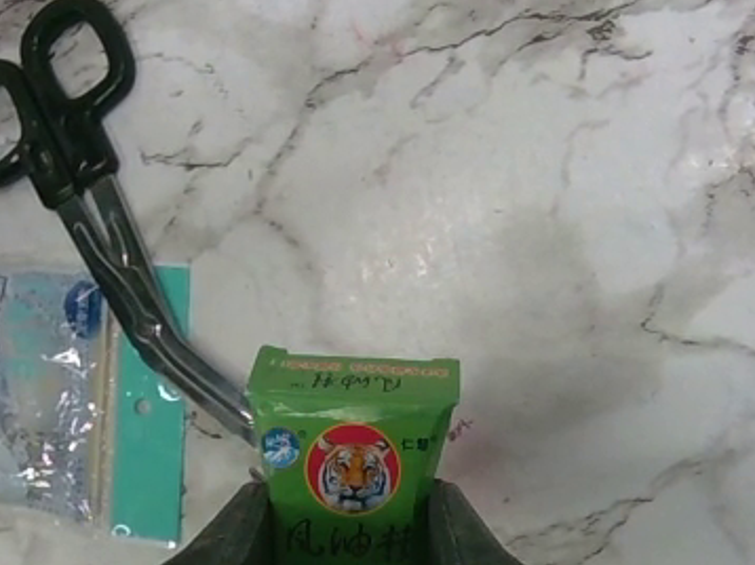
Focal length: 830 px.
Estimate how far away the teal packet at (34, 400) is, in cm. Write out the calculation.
Actual size ~ 6.6 cm
Edges: (26, 503), (45, 270)
Size in the image = sqrt((45 - 26)**2 + (503 - 270)**2) = 234 px
Depth = focal length * actual size / size in the image = 830 * 6.6 / 234 = 23.4 cm
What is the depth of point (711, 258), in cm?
18.2
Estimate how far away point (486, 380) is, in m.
0.200
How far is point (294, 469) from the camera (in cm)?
13.2
